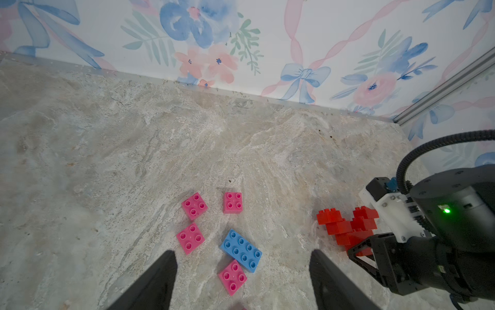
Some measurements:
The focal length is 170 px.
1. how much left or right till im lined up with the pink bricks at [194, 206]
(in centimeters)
left by 8.1 cm
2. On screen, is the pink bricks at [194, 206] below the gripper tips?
no
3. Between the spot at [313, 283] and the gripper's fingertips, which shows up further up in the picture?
the gripper's fingertips
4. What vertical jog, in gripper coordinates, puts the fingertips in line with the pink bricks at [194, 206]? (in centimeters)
down by 10.7 cm
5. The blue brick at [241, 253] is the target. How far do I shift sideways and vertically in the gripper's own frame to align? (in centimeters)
left by 0.4 cm, down by 16.1 cm
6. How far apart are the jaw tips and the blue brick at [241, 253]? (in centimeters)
around 19.9 cm
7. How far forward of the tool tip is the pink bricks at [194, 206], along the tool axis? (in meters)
around 0.159 m
